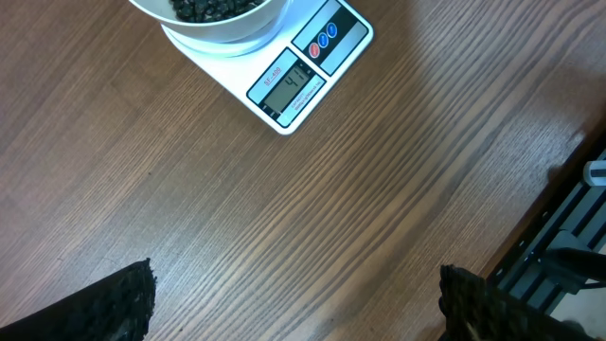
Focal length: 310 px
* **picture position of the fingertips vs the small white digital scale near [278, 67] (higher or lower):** Lower
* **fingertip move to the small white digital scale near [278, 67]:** Left by 26 millimetres, then up by 28 millimetres, then forward by 262 millimetres
